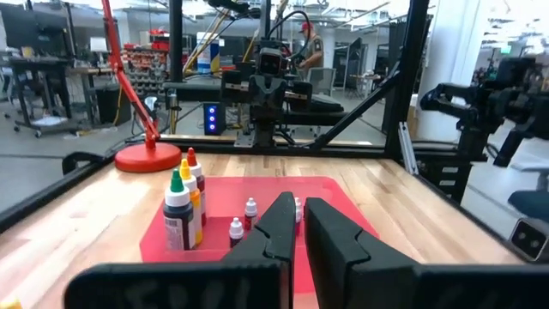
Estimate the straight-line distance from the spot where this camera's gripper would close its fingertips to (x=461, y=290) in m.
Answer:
0.074

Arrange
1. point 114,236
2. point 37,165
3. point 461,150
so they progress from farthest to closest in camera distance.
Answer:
point 37,165 > point 461,150 > point 114,236

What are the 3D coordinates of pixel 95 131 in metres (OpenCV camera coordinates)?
(-1.882, -0.261, 2.859)

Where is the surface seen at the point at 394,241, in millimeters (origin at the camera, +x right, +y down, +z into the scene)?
(148, 107, 348)

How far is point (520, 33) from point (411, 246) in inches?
146.81

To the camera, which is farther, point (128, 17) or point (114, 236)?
point (128, 17)

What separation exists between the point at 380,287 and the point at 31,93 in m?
3.918

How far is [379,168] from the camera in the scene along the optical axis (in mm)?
585

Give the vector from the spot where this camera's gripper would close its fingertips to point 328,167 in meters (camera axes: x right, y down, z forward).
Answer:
(0.097, 0.004, 0.472)

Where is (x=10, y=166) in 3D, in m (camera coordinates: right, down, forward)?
(-1.987, 0.069, 2.052)

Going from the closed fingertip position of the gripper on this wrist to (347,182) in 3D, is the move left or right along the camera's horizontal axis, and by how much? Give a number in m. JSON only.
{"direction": "right", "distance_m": 0.121}

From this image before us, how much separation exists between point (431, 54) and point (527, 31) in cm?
101.2

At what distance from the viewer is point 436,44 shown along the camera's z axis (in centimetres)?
277.6

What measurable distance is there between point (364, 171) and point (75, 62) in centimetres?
323.7

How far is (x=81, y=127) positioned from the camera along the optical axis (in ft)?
9.324

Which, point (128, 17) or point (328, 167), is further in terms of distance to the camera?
point (128, 17)

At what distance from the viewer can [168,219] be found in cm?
29.3

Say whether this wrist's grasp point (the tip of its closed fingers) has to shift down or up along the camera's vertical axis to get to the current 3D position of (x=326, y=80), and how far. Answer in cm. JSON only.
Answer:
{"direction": "up", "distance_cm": 80.4}

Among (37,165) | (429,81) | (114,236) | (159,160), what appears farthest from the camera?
(429,81)

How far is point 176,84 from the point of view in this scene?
898 millimetres

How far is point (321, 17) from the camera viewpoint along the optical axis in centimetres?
322.9

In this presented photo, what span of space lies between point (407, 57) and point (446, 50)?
2680 millimetres

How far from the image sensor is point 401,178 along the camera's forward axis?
0.541m

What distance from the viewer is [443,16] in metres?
2.686

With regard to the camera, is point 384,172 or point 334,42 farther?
point 334,42

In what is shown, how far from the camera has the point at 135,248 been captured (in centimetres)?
31.1

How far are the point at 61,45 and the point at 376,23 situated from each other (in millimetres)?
3175
